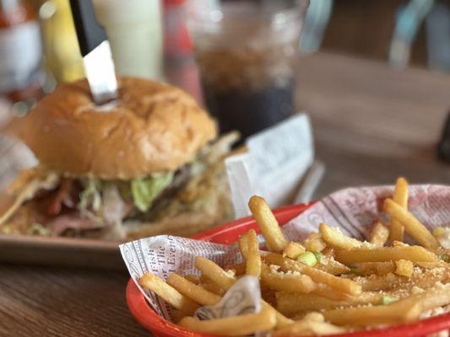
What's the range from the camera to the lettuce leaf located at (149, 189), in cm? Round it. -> 76
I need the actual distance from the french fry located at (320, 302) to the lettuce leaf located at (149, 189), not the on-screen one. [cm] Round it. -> 25
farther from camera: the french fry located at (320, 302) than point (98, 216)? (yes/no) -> no
